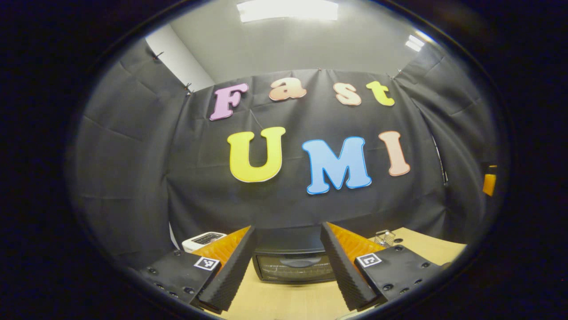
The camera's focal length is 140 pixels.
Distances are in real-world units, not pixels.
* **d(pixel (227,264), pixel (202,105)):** 50.8 inches
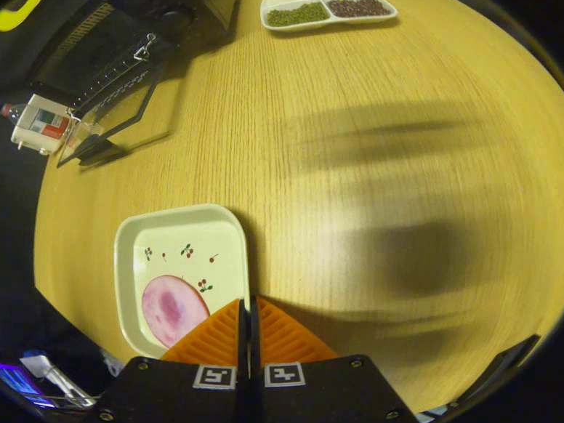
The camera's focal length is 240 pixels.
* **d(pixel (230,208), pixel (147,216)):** 2.8 inches
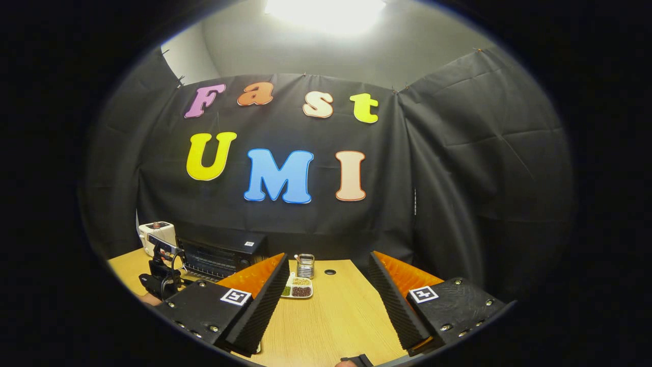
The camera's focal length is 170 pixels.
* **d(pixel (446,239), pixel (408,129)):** 32.3 inches
